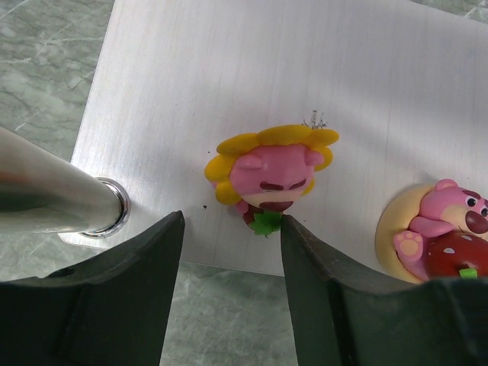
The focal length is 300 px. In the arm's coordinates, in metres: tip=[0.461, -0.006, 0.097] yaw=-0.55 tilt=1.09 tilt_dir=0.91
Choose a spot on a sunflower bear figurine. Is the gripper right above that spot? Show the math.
Sunflower bear figurine: pixel (261, 171)
Going straight down, the gripper lands at: (226, 222)
Gap right in the picture ≈ 0.007 m
Gap up in the picture ≈ 0.017 m
Picture right, in the arm's axes = (cos(yaw), sin(yaw)) = (cos(-0.55), sin(-0.55)) = (0.853, -0.523)
Picture up, in the arm's axes = (-sin(yaw), cos(yaw)) = (0.523, 0.853)
Move = gap right × picture right + gap up × picture up = 0.007 × (0.853, -0.523) + 0.017 × (0.523, 0.853) = (0.015, 0.011) m
Target = tip + move = (0.461, -0.006) + (0.015, 0.011) = (0.476, 0.005) m
Distance to move = √(0.015² + 0.011²) = 0.019 m
Lined up (within 0.02 m)? 0.019 < 0.02, so yes
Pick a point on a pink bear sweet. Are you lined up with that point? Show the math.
Pink bear sweet: pixel (451, 207)
Going straight down, the gripper lands at: (226, 222)
Gap right in the picture ≈ 0.112 m
Gap up in the picture ≈ 0.007 m
Picture right, in the arm's axes = (cos(yaw), sin(yaw)) = (cos(-0.55), sin(-0.55)) = (0.853, -0.523)
Picture up, in the arm's axes = (-sin(yaw), cos(yaw)) = (0.523, 0.853)
Move = gap right × picture right + gap up × picture up = 0.112 × (0.853, -0.523) + 0.007 × (0.523, 0.853) = (0.099, -0.053) m
Target = tip + move = (0.461, -0.006) + (0.099, -0.053) = (0.560, -0.059) m
Distance to move = √(0.099² + (-0.053)²) = 0.112 m
Lined up (within 0.02 m)? 0.112 ≥ 0.02, so no
